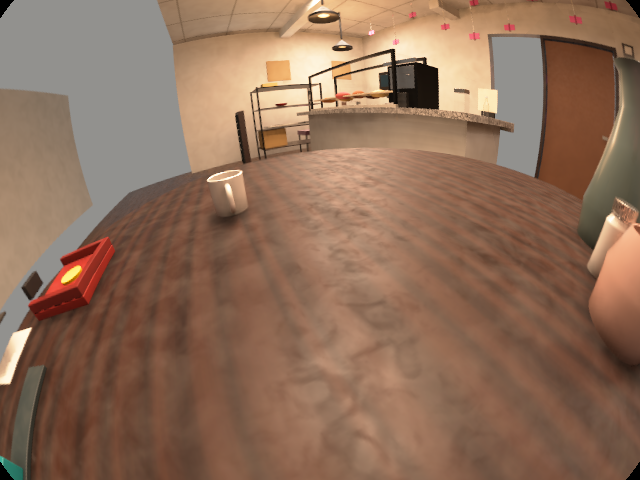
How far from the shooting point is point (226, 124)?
4814 mm

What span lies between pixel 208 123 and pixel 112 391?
584.3 centimetres

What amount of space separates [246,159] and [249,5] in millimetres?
3107

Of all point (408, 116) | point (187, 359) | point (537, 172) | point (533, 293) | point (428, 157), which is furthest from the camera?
point (537, 172)

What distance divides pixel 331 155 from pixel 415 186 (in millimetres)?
475

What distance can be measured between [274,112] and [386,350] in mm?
6093

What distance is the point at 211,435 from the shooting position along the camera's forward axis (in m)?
0.118

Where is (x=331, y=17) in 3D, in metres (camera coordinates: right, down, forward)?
(0.161, -3.106, 2.225)

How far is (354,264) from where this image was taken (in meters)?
0.291

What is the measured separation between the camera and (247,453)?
4.31 inches

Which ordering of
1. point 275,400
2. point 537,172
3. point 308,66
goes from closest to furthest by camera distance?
point 275,400 → point 537,172 → point 308,66

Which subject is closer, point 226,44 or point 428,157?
point 428,157

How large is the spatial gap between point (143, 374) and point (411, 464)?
241mm

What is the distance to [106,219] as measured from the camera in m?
3.021

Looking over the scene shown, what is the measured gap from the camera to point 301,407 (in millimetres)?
144

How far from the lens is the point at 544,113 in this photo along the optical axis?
206.0 centimetres

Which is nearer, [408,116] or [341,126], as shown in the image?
[408,116]

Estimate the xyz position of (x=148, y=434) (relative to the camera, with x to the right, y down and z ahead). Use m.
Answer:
(-0.140, 0.158, 0.106)

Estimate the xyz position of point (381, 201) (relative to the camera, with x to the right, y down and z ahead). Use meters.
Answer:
(0.124, -0.078, 0.460)

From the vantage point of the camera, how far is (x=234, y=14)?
2.816 meters

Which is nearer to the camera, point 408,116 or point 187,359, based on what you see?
point 187,359

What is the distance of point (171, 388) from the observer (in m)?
0.149

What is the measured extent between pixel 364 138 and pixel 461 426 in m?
3.044
